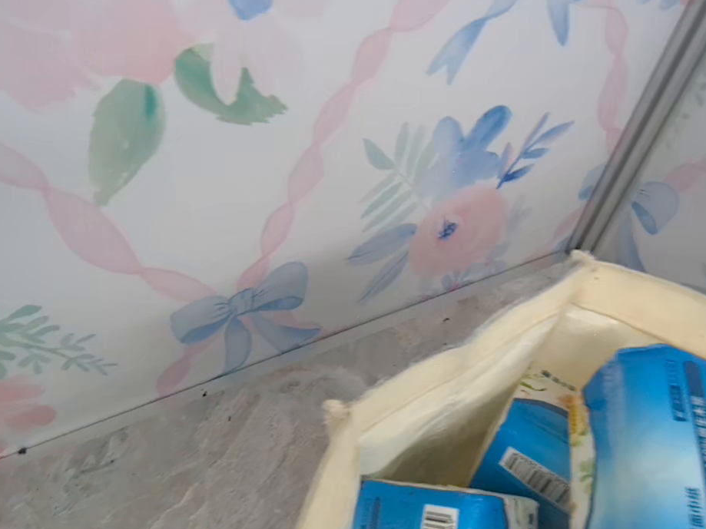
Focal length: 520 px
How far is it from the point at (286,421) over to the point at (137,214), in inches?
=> 9.0 in
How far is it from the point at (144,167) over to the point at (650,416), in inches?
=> 14.0 in
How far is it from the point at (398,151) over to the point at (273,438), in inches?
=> 11.2 in
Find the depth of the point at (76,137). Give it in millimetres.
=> 361 mm
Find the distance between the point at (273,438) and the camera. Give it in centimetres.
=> 49.2 cm
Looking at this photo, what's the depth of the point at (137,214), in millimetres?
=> 411 mm
